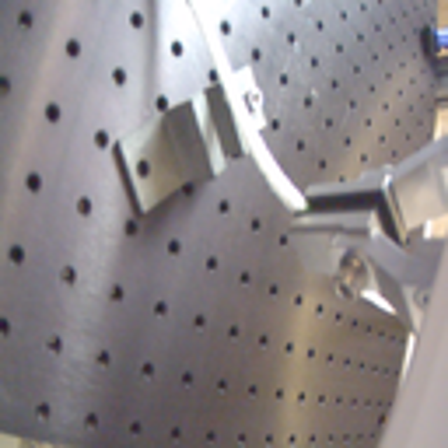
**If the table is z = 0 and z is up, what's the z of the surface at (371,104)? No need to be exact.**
It's 0 cm up.

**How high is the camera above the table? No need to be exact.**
It's 17 cm up.

